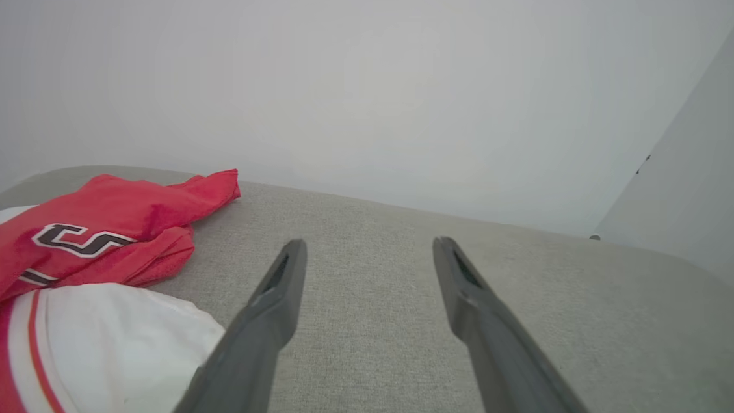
the point at [356, 333] or the point at [279, 320] in front - The point at [279, 320]
the point at [174, 393] or the garment at [88, 227] in front - The point at [174, 393]
the point at [194, 23] or the point at [660, 380] in front - The point at [660, 380]
the point at [261, 130] or the point at [530, 300] in front - The point at [530, 300]
Euclidean the point at [194, 23]–the garment at [88, 227] - 384 mm
Euclidean distance the point at [356, 333] to the point at [174, 393] - 127 mm
